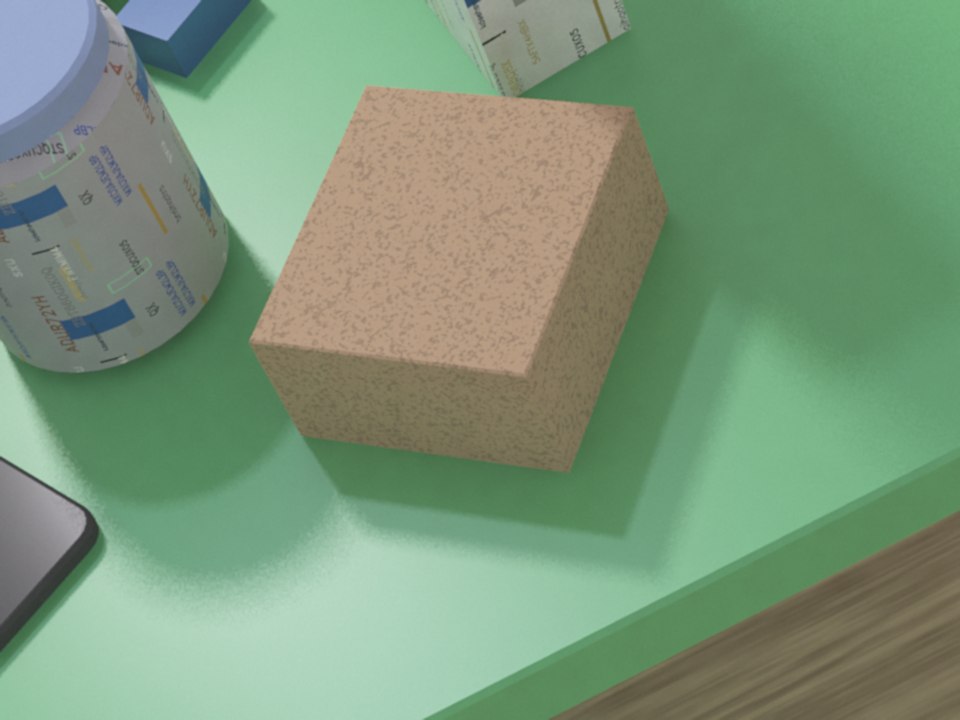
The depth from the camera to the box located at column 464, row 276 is 0.915 metres.
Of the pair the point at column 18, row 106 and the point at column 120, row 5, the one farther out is the point at column 120, row 5.
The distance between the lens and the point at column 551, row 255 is 0.910 metres.
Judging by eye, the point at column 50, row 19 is 0.935 metres from the camera.
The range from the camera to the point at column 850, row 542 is 0.901 metres.
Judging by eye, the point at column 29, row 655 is 0.942 metres from the camera.
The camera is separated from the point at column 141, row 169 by 0.954 metres.
